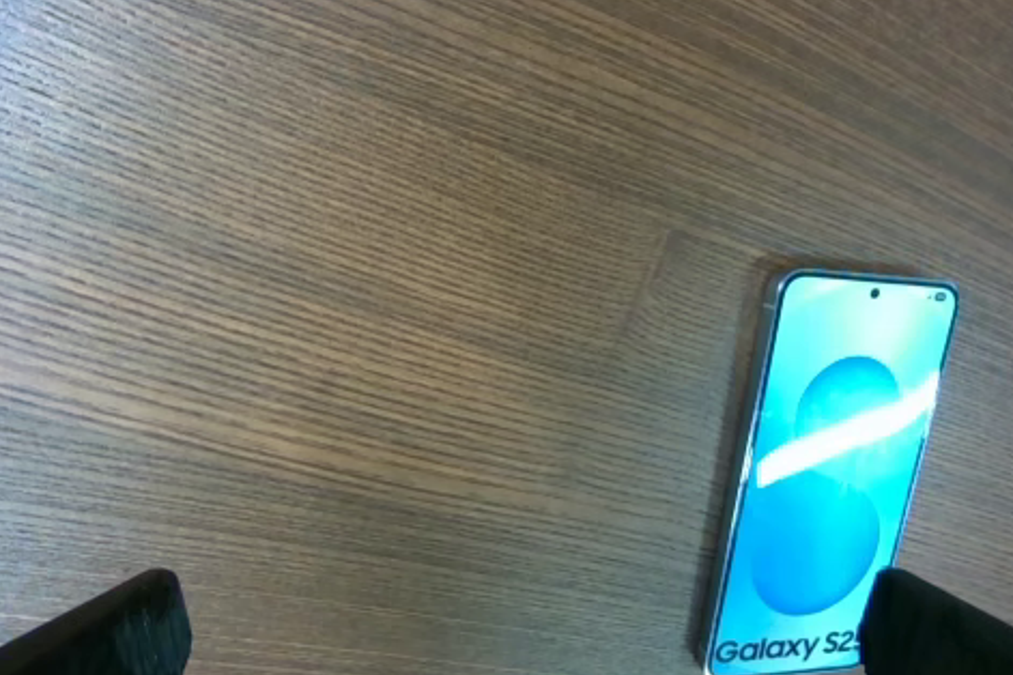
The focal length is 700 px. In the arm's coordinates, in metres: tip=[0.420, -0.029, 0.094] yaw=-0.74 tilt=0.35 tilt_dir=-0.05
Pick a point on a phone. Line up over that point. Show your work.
Phone: pixel (861, 327)
Where the gripper would land: (423, 393)
Gap right in the picture ≈ 0.139 m
Gap up in the picture ≈ 0.014 m
Picture right, in the arm's axes = (cos(yaw), sin(yaw)) = (cos(-0.74), sin(-0.74)) = (0.738, -0.674)
Picture up, in the arm's axes = (-sin(yaw), cos(yaw)) = (0.674, 0.738)
Move = gap right × picture right + gap up × picture up = 0.139 × (0.738, -0.674) + 0.014 × (0.674, 0.738) = (0.112, -0.083) m
New position = tip + move = (0.420, -0.029) + (0.112, -0.083) = (0.532, -0.112) m
Distance to move = √(0.112² + (-0.083)²) = 0.139 m
Lined up to begin with (within 0.02 m)? 0.139 ≥ 0.02, so no
